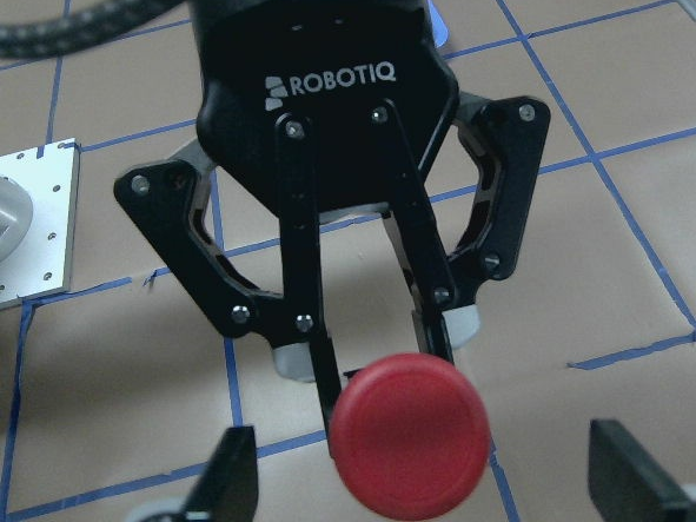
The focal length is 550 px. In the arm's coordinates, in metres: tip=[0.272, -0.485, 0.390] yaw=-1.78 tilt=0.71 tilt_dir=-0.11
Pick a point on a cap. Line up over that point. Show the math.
Cap: at (408, 430)
Going straight down, the gripper lands at: (419, 436)
Offset right in the image ≈ -0.002 m
Offset up in the image ≈ -0.006 m
Image right, in the arm's axes = (cos(yaw), sin(yaw)) = (cos(-1.78), sin(-1.78)) = (-0.208, -0.978)
Image up, in the arm's axes = (-sin(yaw), cos(yaw)) = (0.978, -0.208)
Move = offset right · image right + offset up · image up = -0.002 · (-0.208, -0.978) + (-0.006) · (0.978, -0.208) = (-0.005, 0.003) m
New position = tip + move = (0.272, -0.485) + (-0.005, 0.003) = (0.267, -0.482) m
Distance to move = √((-0.005)² + 0.003²) = 0.006 m
Lined up already (within 0.02 m)? 0.006 < 0.02, so yes
